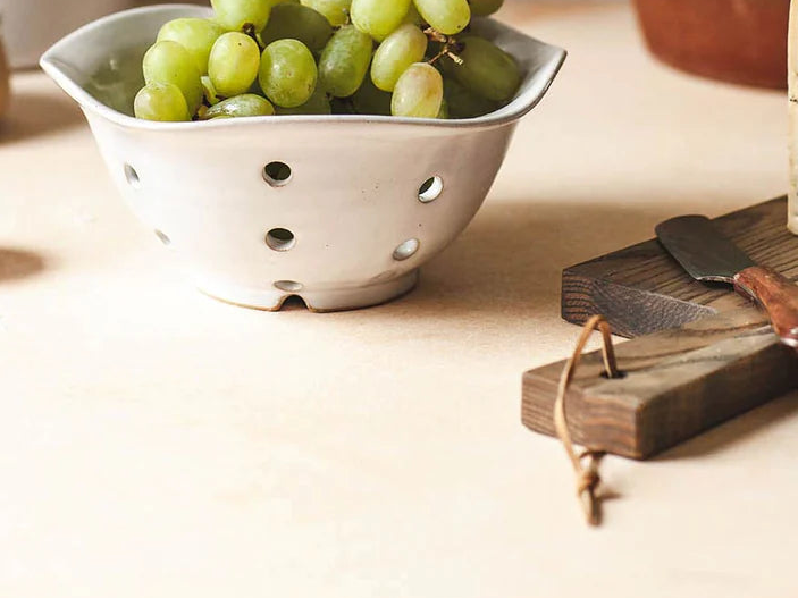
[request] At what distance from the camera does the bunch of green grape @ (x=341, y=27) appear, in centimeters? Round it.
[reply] 93
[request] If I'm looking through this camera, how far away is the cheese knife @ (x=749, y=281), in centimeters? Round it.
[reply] 89
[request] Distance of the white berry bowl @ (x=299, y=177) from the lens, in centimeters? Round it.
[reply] 88
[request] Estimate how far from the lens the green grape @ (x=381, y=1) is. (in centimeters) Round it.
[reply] 90
